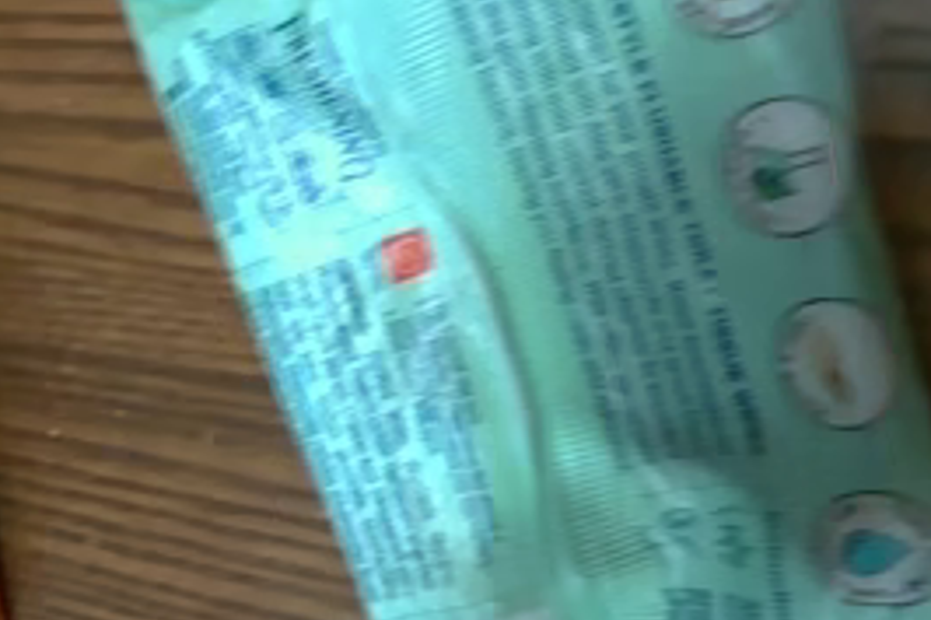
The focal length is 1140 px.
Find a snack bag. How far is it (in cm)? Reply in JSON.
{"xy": [495, 54], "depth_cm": 11.5}
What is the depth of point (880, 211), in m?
0.130
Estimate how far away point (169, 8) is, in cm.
13.2
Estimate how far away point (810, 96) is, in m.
0.109
